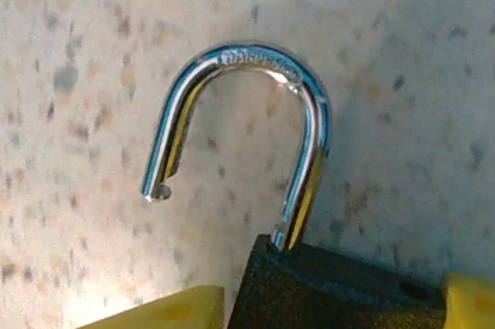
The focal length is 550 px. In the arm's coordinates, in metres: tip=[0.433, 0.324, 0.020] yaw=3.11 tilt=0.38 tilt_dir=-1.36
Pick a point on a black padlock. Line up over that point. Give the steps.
Black padlock: at (331, 326)
Spot straight below the gripper: (327, 309)
Offset right in the picture ≈ 0.001 m
Offset up in the picture ≈ 0.002 m
Picture right, in the arm's axes = (cos(yaw), sin(yaw)) = (cos(3.11), sin(3.11)) = (-1.000, 0.032)
Picture up, in the arm's axes = (-sin(yaw), cos(yaw)) = (-0.032, -1.000)
Move = offset right × picture right + offset up × picture up = 0.001 × (-1.000, 0.032) + 0.002 × (-0.032, -1.000) = (-0.001, -0.002) m
Goal = tip + move = (0.433, 0.324) + (-0.001, -0.002) = (0.432, 0.322) m
Distance to move = √((-0.001)² + (-0.002)²) = 0.002 m
Lined up to begin with (within 0.02 m)? 0.002 < 0.02, so yes
